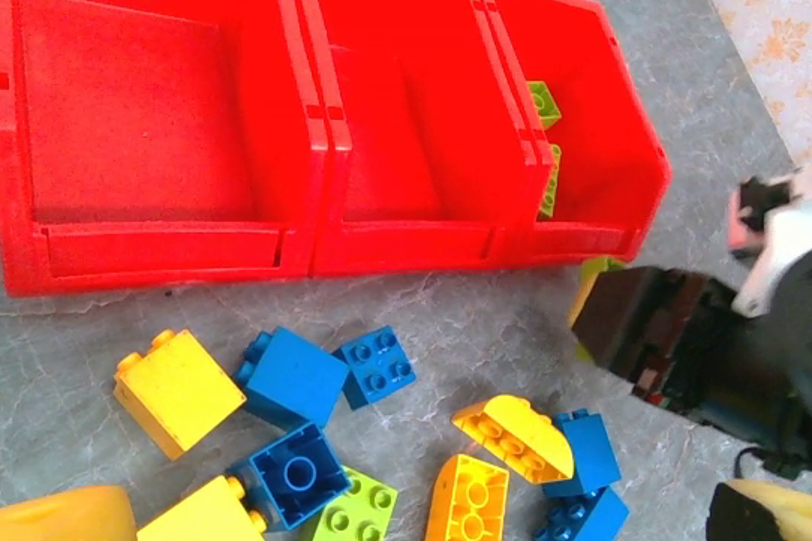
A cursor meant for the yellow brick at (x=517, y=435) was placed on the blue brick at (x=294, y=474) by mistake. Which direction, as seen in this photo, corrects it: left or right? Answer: right
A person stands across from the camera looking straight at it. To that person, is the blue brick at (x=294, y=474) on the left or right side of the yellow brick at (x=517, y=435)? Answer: right
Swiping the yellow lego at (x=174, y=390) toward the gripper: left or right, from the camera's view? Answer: right
